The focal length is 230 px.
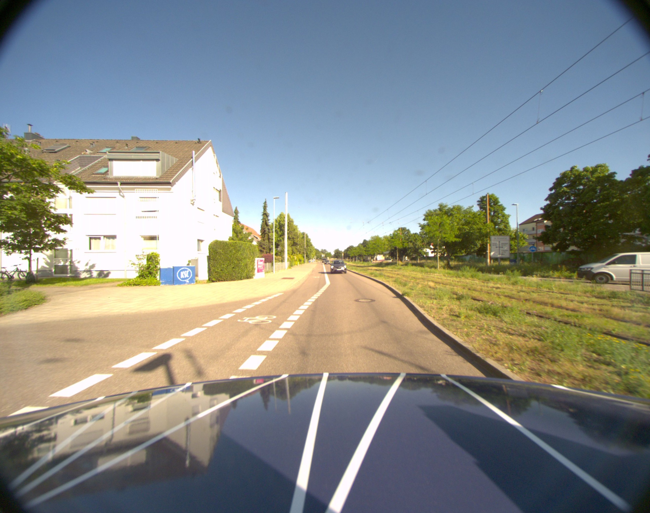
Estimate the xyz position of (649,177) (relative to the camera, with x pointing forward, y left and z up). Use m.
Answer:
(19.95, -28.28, 7.14)

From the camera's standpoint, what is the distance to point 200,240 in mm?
19840

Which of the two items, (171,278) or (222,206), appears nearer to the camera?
(171,278)

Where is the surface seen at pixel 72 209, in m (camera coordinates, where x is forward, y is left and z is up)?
(17.27, 19.22, 3.73)

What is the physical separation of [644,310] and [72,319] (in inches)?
720

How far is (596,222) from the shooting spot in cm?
2107

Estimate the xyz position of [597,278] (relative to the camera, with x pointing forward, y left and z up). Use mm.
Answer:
(13884, -16518, -1196)

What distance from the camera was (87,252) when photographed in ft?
54.4

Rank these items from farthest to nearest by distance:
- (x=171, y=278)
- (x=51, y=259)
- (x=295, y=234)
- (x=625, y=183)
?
(x=295, y=234), (x=625, y=183), (x=51, y=259), (x=171, y=278)

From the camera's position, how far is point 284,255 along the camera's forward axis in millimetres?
42236

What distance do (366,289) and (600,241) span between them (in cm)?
2436

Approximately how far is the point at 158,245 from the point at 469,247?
36.1 meters

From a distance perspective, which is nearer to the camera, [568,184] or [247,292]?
[247,292]

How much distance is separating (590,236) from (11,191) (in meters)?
39.0

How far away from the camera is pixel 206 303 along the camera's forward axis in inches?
360

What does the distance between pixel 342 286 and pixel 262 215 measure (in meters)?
28.8

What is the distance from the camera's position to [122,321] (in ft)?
22.0

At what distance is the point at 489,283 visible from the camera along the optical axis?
49.5ft

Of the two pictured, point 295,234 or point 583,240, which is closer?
point 583,240

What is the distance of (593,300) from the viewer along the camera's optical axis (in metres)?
9.29

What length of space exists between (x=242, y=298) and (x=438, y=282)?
13.7 m

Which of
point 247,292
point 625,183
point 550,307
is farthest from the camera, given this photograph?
point 625,183

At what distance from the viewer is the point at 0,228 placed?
8515 mm
